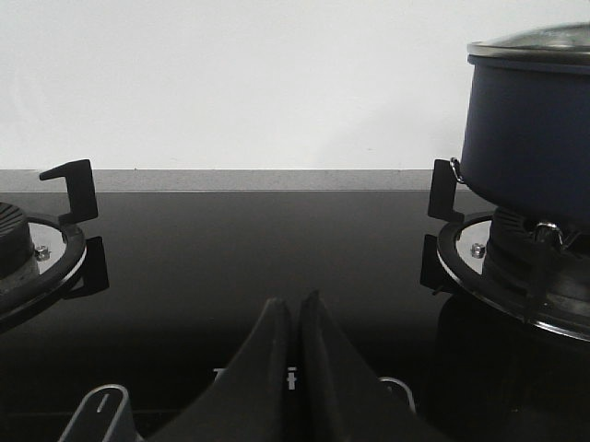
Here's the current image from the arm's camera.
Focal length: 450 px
Input: I want to know the distance between the gripper fingertips and the light grey rounded bracket at <102, 409>. No need to be exact.
Output: approx. 84 millimetres
